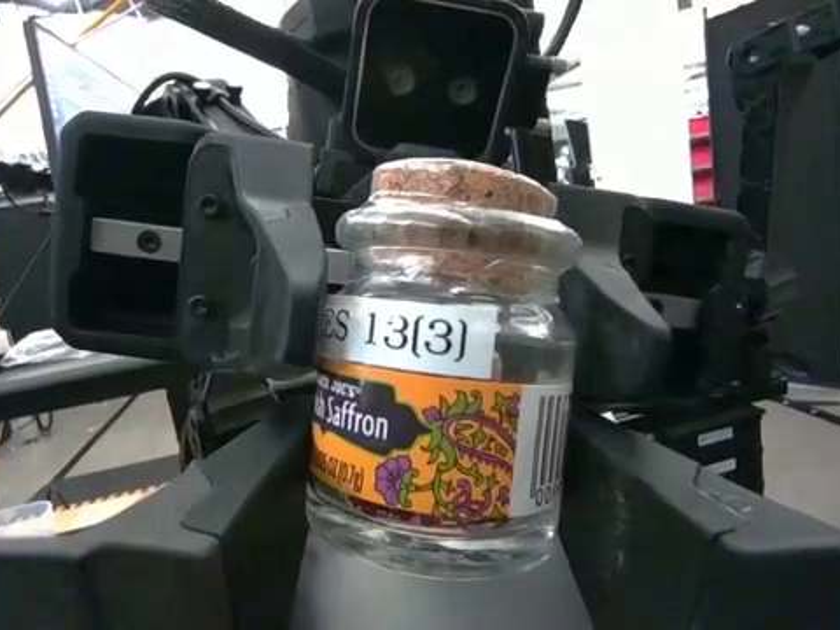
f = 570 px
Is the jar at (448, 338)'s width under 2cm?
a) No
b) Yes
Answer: a) No
